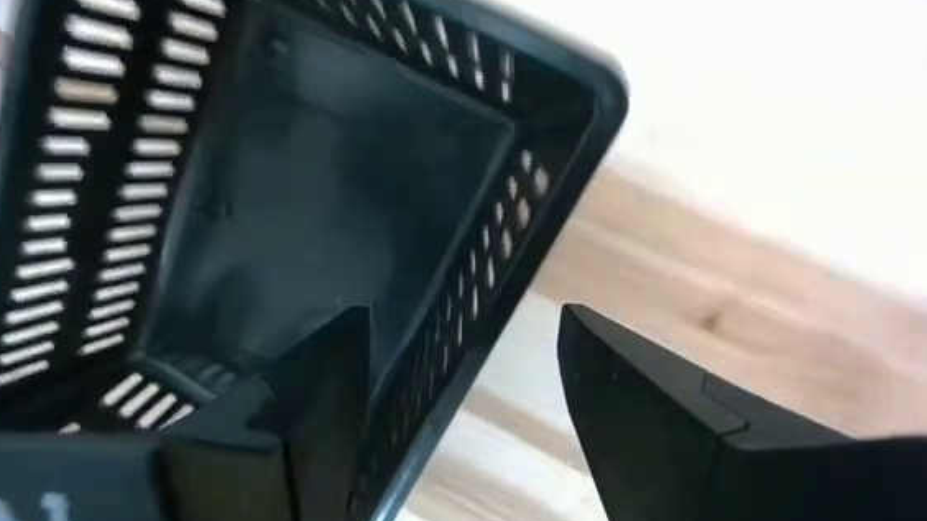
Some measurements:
Is the black basket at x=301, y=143 sitting left or right of the fingertips?
Answer: left
Would you say the end effector should go up or down, in its camera view, to point directly at the black basket?
Answer: up
How far is the black basket beyond where the jaws currently end, along the gripper axis?
Answer: ~6.8 cm
